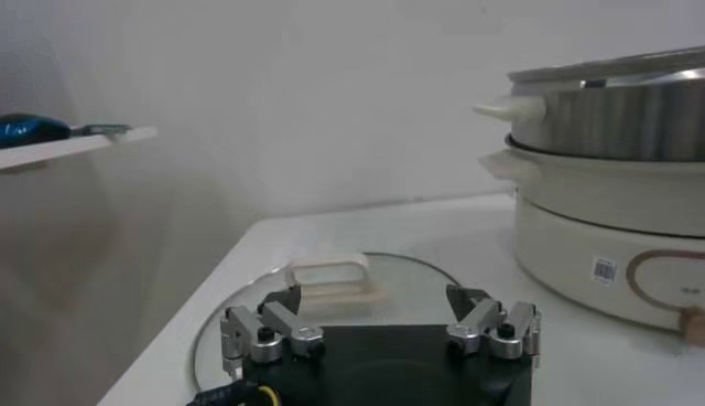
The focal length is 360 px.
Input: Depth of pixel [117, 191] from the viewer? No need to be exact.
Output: 74 centimetres
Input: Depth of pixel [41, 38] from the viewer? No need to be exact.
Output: 65 centimetres
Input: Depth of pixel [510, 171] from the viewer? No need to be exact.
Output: 36 centimetres
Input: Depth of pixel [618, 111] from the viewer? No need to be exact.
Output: 27 centimetres
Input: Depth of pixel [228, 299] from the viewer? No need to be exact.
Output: 45 centimetres
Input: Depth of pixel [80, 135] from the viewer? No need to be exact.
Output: 49 centimetres
